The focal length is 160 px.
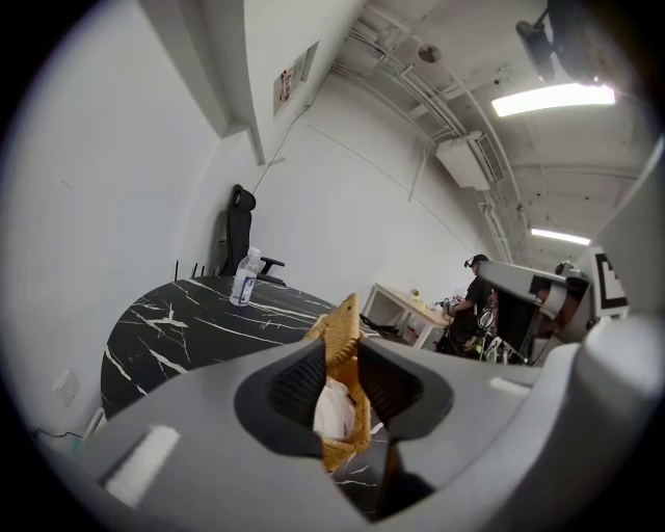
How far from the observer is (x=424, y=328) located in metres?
1.249

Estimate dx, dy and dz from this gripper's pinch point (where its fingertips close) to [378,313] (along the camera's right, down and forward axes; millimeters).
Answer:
(645, 676, 2072)

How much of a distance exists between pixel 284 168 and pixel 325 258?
3.408ft

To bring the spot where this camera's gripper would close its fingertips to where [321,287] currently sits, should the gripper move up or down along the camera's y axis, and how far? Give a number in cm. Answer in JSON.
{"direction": "down", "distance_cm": 22.6}

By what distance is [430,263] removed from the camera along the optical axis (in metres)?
2.355

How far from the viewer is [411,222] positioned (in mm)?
2040

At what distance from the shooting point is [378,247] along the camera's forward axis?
194.3 centimetres

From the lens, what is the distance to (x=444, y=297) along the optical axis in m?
2.747

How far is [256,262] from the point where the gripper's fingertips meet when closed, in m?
0.396

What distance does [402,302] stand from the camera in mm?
1549

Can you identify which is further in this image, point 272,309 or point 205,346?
point 272,309

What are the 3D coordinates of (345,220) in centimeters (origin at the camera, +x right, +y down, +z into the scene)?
(12.9, -48.2, 172.1)

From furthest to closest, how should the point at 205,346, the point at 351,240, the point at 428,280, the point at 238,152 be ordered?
the point at 428,280 → the point at 351,240 → the point at 238,152 → the point at 205,346

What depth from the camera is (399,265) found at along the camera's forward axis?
2.128m

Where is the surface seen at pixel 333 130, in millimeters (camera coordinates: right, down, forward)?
(-11, -1477, 1423)

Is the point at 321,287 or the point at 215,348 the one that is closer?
the point at 215,348

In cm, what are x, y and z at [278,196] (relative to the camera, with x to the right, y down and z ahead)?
(-54.5, -66.1, 143.4)

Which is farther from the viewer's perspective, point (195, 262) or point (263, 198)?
point (263, 198)

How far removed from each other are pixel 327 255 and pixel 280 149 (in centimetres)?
123.0

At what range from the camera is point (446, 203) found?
7.227 ft

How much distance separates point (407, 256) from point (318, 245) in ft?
4.350

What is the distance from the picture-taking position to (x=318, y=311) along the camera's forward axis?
0.630 metres

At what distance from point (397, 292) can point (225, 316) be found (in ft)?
6.643

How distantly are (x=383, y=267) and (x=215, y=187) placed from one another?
195.2cm

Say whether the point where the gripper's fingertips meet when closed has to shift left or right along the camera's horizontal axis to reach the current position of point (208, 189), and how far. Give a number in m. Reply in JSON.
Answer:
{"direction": "left", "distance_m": 0.707}

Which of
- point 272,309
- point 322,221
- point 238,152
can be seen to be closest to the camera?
point 272,309

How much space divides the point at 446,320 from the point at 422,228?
1373mm
